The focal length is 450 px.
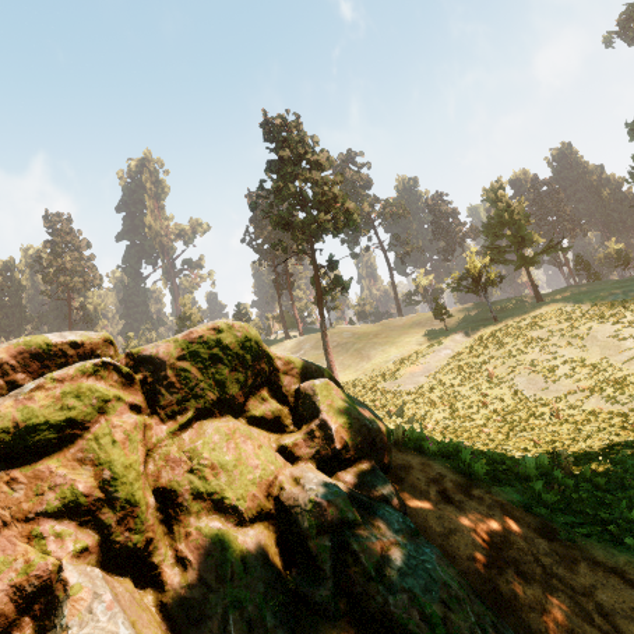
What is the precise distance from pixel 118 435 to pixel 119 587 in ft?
4.50

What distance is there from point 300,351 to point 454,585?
4872 cm

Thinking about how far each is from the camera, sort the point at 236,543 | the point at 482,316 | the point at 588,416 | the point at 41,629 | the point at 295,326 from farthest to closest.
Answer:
the point at 295,326, the point at 482,316, the point at 588,416, the point at 236,543, the point at 41,629

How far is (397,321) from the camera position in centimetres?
5804

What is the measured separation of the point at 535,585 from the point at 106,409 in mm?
5713

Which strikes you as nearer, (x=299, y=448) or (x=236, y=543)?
(x=236, y=543)

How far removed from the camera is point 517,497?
8637 millimetres

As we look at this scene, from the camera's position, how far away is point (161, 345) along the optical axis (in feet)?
19.0

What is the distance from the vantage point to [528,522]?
7.58 meters

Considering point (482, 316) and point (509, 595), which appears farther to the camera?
point (482, 316)

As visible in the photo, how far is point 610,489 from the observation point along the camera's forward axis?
1124 cm

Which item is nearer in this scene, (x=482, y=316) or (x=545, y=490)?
(x=545, y=490)

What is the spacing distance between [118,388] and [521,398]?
76.3ft

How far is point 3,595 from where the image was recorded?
13.2ft

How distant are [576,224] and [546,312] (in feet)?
154

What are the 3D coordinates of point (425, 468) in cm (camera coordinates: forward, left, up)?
(821, -192, -264)

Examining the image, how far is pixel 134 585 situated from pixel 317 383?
3.34m

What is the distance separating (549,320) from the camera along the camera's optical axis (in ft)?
109

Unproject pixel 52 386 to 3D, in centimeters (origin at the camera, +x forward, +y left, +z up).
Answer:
(482, 280, -71)

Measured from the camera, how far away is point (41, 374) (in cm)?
541

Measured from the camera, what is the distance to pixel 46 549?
429 cm

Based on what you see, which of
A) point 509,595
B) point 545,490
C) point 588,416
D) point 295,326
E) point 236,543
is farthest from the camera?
point 295,326

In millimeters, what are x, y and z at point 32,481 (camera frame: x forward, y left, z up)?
(4533, 2769, -1573)
